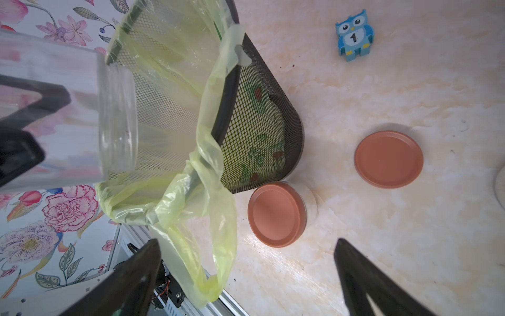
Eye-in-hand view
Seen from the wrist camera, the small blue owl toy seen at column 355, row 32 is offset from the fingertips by 0.19 m right.
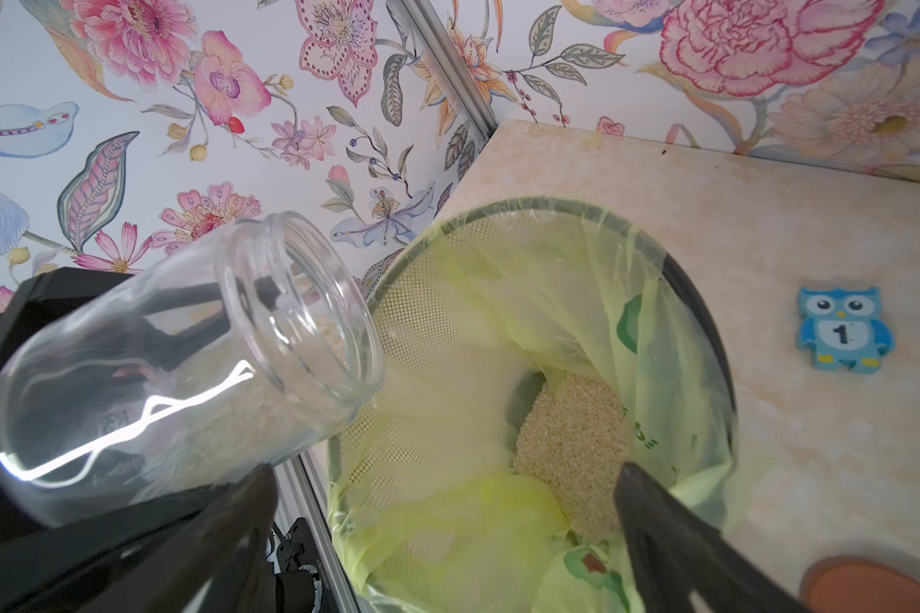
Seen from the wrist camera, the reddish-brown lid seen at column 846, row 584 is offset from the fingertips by 0.29 m right.
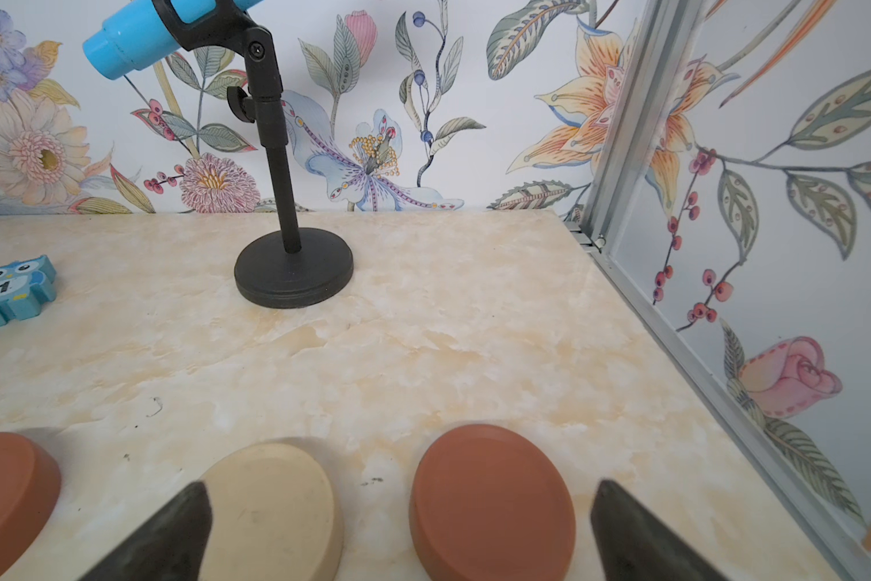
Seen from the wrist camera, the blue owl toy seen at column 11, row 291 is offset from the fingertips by 0.32 m left.
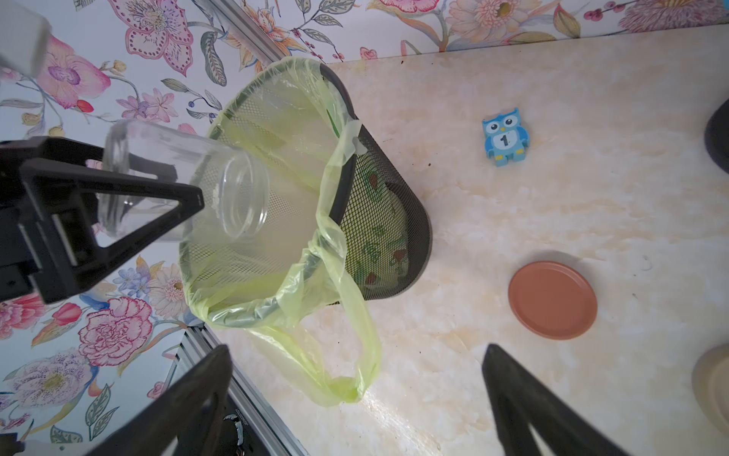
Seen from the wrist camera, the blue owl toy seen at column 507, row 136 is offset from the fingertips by 0.21 m right.
